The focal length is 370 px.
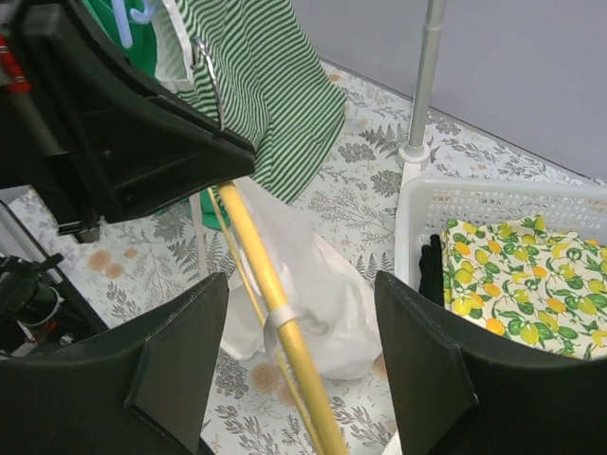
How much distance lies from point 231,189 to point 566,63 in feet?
2.028

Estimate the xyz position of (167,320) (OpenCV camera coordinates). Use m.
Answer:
(-0.034, 0.022, 0.093)

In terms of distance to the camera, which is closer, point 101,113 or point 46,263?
point 101,113

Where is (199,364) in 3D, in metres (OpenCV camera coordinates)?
(-0.031, 0.039, 0.109)

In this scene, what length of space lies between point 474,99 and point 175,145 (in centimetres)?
69.0

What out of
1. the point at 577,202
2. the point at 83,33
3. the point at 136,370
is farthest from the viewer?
the point at 577,202

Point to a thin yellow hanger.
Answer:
[261,265]

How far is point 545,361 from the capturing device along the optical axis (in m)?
0.062

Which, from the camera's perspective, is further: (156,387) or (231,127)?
(231,127)

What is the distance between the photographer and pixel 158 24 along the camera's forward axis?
1.276ft

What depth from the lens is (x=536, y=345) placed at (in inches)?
17.56

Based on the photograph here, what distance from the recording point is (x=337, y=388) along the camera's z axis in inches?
19.71

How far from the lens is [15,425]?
45 mm

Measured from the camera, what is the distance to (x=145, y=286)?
23.81 inches

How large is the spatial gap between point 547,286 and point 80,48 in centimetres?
57.1

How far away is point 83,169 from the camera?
0.167 metres

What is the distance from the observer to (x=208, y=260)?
2.040ft

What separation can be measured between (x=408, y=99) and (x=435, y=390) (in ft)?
2.624
